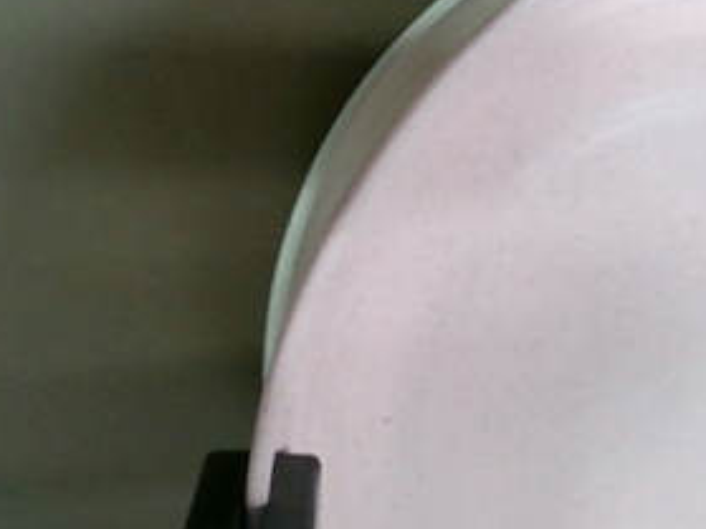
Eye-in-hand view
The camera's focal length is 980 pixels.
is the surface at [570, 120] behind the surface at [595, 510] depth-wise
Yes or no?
no
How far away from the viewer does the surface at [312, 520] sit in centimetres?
approximately 14.2cm
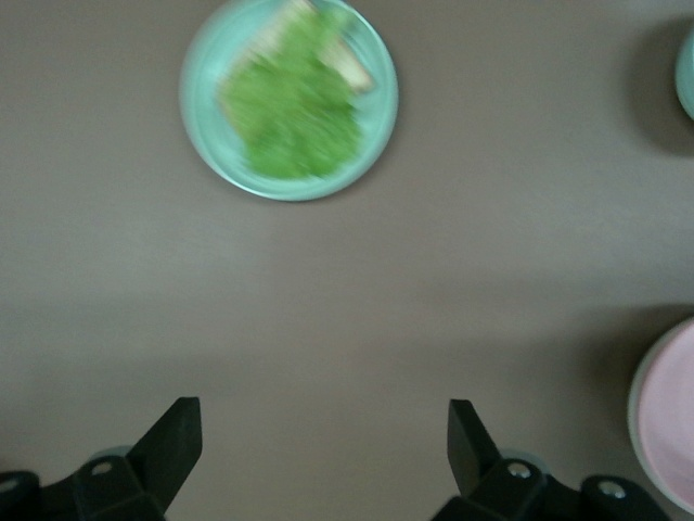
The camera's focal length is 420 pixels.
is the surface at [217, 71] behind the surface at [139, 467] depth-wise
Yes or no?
yes
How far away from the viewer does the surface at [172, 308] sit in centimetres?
approximately 42.2cm
